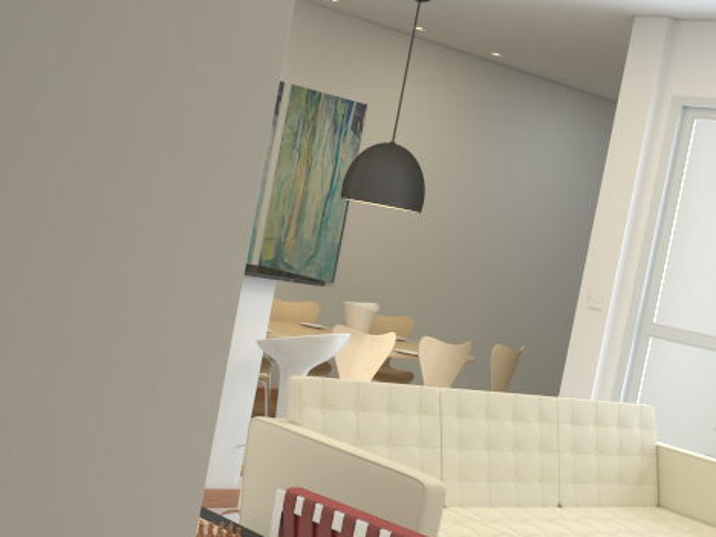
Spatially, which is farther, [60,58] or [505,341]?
[505,341]

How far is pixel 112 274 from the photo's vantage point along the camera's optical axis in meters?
1.90

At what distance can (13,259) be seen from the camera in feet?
5.87

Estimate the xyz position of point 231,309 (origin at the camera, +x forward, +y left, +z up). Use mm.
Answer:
(2047, 192, -63)

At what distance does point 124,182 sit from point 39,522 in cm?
49

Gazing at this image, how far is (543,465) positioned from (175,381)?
4.33 meters

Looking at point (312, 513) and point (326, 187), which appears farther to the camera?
point (326, 187)

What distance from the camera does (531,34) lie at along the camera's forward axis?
10.4 meters

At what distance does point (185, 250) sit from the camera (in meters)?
1.97

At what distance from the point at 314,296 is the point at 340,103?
5.23 ft

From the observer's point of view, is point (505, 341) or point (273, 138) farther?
point (505, 341)

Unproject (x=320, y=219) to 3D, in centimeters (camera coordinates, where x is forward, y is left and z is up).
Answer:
(1110, 31, 40)

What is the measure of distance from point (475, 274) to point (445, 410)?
6.82 metres

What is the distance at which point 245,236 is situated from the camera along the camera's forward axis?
2045 mm

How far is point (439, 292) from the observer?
40.0 ft

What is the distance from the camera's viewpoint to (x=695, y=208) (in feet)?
28.0

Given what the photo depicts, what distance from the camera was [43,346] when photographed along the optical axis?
1.84 meters

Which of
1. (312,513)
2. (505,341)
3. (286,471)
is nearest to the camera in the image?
(312,513)

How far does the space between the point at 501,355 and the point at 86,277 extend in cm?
787

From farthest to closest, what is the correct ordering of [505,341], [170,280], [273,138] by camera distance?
[505,341]
[273,138]
[170,280]

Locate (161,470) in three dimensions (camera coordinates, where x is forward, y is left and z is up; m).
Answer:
(2.00, 0.29, -0.30)

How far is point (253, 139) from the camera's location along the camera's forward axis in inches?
79.8

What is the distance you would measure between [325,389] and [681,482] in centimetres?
226
